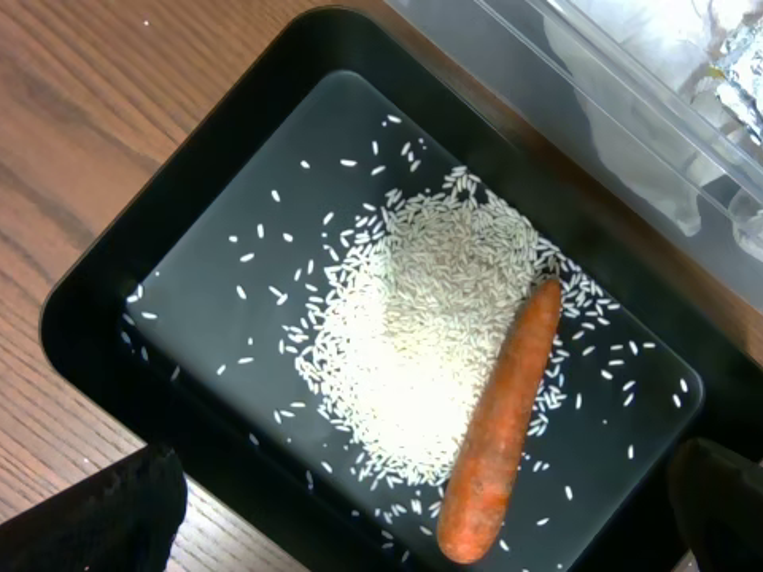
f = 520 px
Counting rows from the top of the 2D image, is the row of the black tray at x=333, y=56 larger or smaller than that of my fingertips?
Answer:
smaller
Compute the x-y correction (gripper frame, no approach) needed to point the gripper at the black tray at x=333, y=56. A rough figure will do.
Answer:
4 centimeters left; 6 centimeters up
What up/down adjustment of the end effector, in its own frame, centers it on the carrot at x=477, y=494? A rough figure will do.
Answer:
11 centimeters down
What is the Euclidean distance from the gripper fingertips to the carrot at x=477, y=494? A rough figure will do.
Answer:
14 centimeters
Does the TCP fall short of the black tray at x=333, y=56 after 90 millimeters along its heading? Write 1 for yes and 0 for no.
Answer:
1
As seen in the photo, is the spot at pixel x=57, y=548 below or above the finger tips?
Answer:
below
